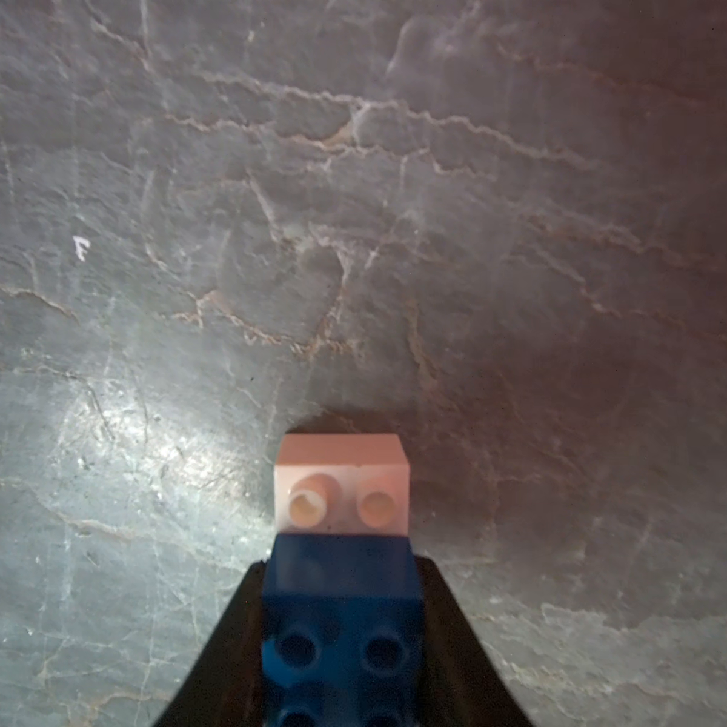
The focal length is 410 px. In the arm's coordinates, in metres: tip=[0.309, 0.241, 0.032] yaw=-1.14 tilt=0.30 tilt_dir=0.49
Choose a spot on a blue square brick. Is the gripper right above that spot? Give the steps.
Blue square brick: pixel (341, 616)
Going straight down, the gripper lands at: (333, 589)
Offset right in the image ~ 0.002 m
Offset up in the image ~ 0.007 m (measured parallel to the ground, though from here the point appears below the landing spot)
Image right, in the arm's axes = (cos(yaw), sin(yaw)) = (cos(-1.14), sin(-1.14)) = (0.418, -0.909)
Image up, in the arm's axes = (-sin(yaw), cos(yaw)) = (0.909, 0.418)
Move = offset right * image right + offset up * image up = 0.002 * (0.418, -0.909) + 0.007 * (0.909, 0.418) = (0.007, 0.001) m
New position = tip + move = (0.309, 0.241) + (0.007, 0.001) = (0.316, 0.242) m
Length of the move = sqrt(0.007**2 + 0.001**2) = 0.007 m
Lined up (within 0.02 m)? 0.007 < 0.02, so yes
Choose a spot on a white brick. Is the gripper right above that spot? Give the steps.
White brick: pixel (341, 478)
Going straight down, the gripper lands at: (333, 589)
Offset right in the image ~ 0.002 m
Offset up in the image ~ 0.024 m
Image right, in the arm's axes = (cos(yaw), sin(yaw)) = (cos(-1.14), sin(-1.14)) = (0.418, -0.909)
Image up, in the arm's axes = (-sin(yaw), cos(yaw)) = (0.909, 0.418)
Move = offset right * image right + offset up * image up = 0.002 * (0.418, -0.909) + 0.024 * (0.909, 0.418) = (0.023, 0.008) m
New position = tip + move = (0.309, 0.241) + (0.023, 0.008) = (0.332, 0.249) m
Length of the move = sqrt(0.023**2 + 0.008**2) = 0.024 m
Lined up (within 0.02 m)? 0.024 >= 0.02, so no
